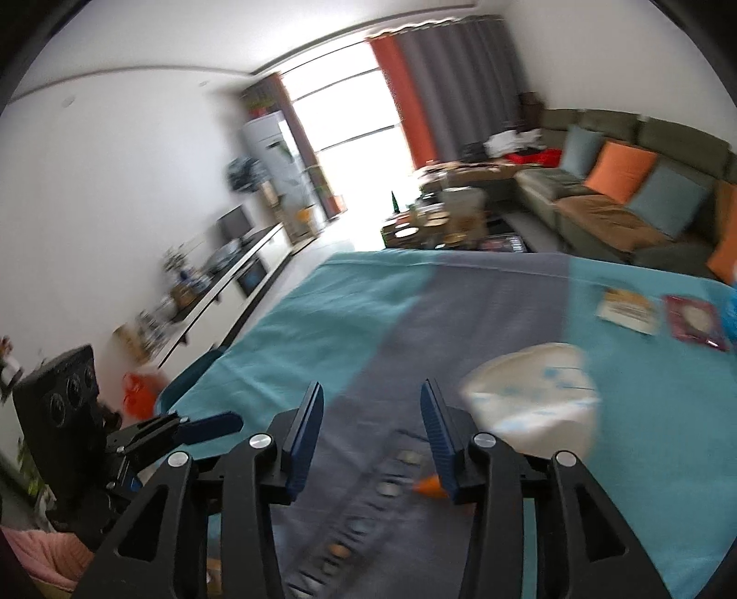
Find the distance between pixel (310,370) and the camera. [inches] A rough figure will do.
12 in, roughly.

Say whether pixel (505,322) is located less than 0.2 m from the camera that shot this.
no

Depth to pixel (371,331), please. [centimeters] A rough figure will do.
31 cm or so.

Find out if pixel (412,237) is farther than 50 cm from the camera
yes

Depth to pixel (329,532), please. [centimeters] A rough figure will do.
Somewhere near 15 cm.

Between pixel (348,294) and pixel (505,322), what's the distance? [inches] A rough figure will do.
It comes to 8 in.

